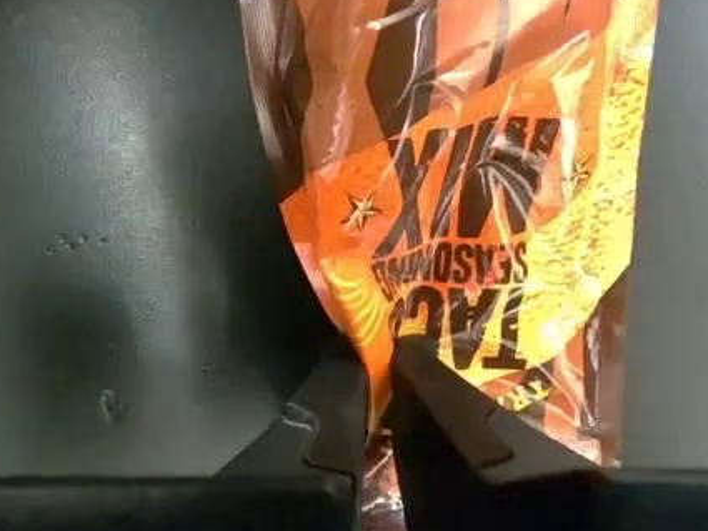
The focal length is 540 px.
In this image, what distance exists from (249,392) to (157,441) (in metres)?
0.018

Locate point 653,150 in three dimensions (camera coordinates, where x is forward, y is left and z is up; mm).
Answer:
(97, -52, 20)

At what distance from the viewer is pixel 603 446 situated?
0.104 metres

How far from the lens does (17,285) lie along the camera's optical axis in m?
0.083

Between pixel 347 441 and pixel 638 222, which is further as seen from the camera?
pixel 638 222

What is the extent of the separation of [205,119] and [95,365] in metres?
0.044

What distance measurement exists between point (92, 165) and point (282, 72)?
0.107 ft

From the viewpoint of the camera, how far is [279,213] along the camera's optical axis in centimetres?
8.9

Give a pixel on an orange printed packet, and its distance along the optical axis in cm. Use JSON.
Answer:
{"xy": [468, 227], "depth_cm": 9.1}

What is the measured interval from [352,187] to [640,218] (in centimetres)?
5.4

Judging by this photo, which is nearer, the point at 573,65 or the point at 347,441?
the point at 347,441

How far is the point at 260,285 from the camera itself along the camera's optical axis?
9.0 cm

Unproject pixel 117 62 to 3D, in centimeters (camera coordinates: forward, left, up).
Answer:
(8.0, 3.6, 3.1)

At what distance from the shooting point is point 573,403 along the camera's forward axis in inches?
3.93

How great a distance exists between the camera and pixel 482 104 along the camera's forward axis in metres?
0.088

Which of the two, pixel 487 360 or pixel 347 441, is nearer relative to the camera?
pixel 347 441

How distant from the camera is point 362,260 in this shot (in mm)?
87

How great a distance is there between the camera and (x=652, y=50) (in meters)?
0.092
